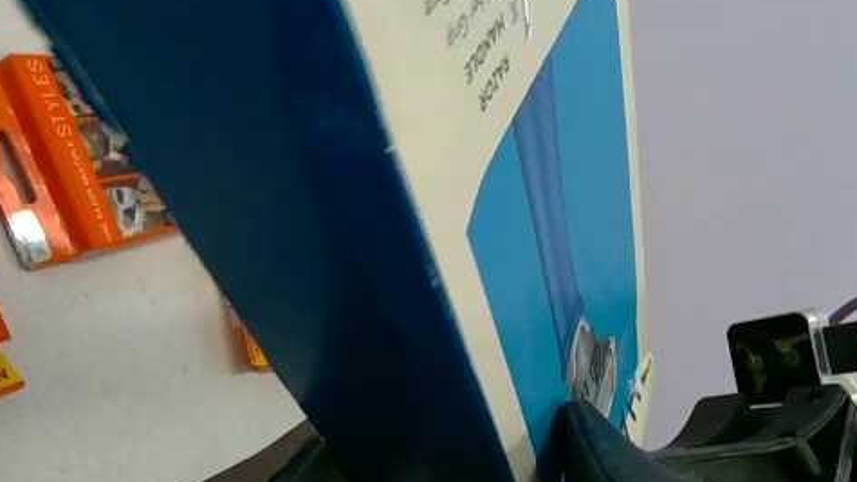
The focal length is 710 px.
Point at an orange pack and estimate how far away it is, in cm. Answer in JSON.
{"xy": [69, 192], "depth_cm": 34.9}
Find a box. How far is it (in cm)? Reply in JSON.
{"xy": [367, 85], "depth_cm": 6.6}
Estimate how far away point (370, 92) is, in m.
0.07
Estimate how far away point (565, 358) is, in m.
0.14
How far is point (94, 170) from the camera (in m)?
0.36
